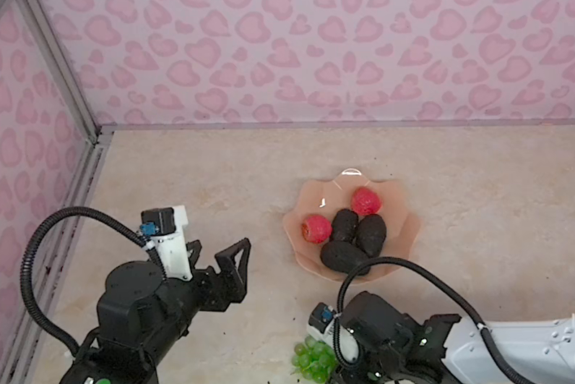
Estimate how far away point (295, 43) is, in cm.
111.0
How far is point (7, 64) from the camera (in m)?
0.971
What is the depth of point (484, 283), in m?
0.979
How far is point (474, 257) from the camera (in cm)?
101.6
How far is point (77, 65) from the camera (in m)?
1.139
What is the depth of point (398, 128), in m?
1.233
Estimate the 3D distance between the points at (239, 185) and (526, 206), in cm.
59.0
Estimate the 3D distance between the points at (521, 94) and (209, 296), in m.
0.866
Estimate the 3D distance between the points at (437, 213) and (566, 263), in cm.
25.2
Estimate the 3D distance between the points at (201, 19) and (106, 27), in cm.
19.3
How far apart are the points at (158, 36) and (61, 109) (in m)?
0.281
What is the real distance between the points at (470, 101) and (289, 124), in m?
0.419
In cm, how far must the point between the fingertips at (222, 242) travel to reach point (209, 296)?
10.6
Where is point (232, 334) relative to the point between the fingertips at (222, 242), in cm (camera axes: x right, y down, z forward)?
-1.3, 17.9, 16.8
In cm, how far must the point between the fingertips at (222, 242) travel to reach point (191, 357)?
26.1
